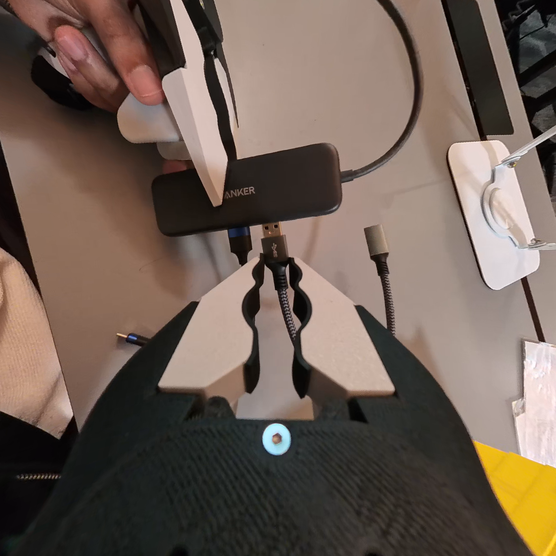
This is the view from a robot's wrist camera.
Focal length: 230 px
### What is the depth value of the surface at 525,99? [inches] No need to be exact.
56 inches

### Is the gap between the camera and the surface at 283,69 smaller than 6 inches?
Nope

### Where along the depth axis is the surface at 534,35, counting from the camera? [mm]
2172 millimeters

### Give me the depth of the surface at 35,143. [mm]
166 millimeters

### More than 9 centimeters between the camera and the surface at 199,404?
Nope

